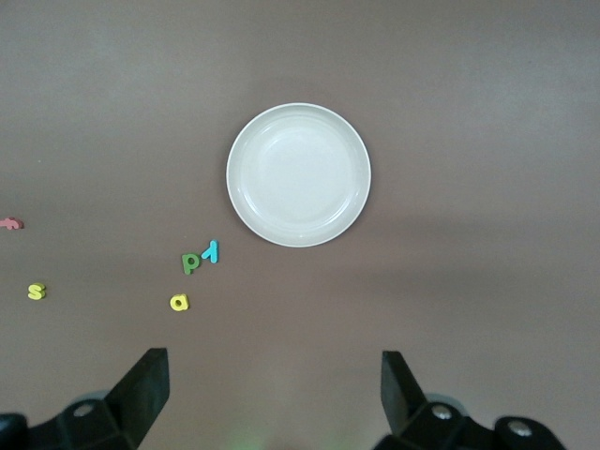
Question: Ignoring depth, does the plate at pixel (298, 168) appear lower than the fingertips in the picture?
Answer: No.

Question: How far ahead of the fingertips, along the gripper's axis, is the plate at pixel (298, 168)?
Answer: 366 mm.

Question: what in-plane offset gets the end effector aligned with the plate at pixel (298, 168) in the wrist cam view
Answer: Right: 9 mm / up: 101 mm.

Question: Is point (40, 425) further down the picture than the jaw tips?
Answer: Yes.

